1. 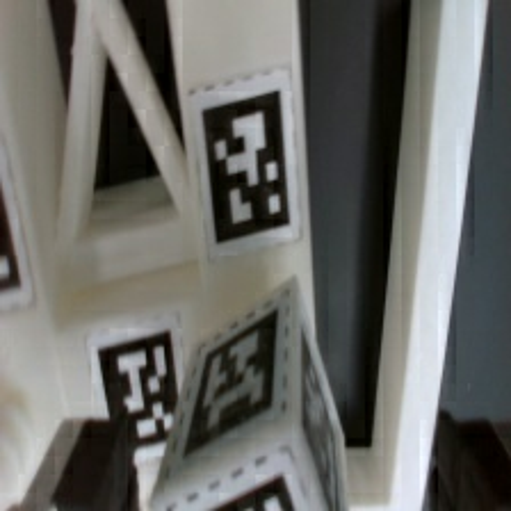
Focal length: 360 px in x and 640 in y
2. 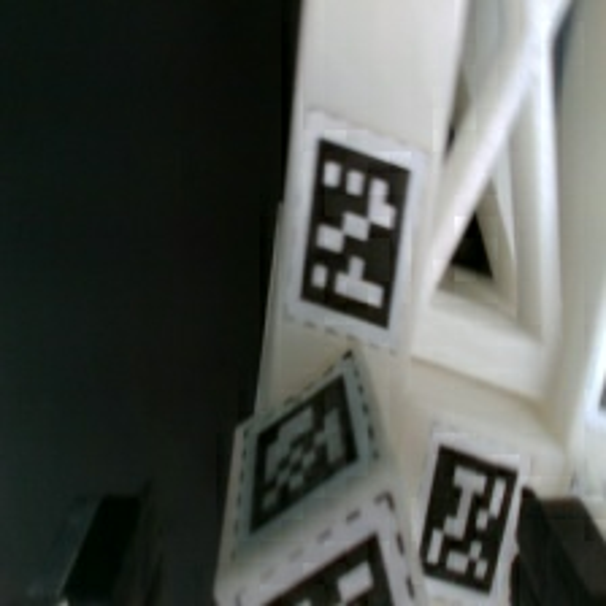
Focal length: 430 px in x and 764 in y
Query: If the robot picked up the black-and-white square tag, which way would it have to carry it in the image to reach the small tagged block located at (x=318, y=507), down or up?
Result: down
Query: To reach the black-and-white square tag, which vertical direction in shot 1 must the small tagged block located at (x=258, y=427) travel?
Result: up
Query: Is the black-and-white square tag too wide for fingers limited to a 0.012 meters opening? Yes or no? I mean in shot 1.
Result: Yes
